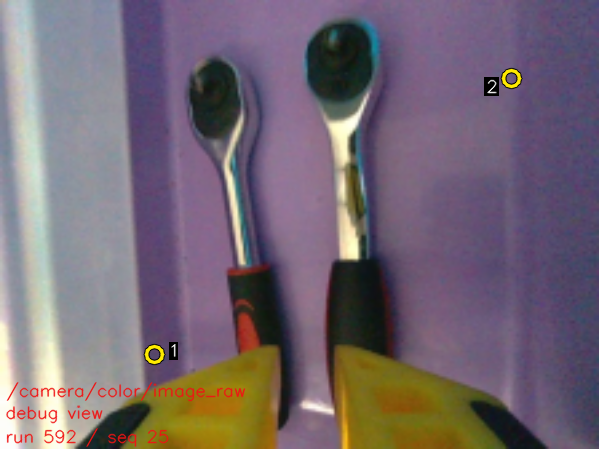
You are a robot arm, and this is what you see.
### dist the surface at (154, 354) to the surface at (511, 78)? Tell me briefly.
About 191 millimetres.

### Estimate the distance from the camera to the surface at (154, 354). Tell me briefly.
Around 180 millimetres.

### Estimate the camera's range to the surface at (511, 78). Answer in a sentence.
The camera is 119 millimetres from the surface at (511, 78).

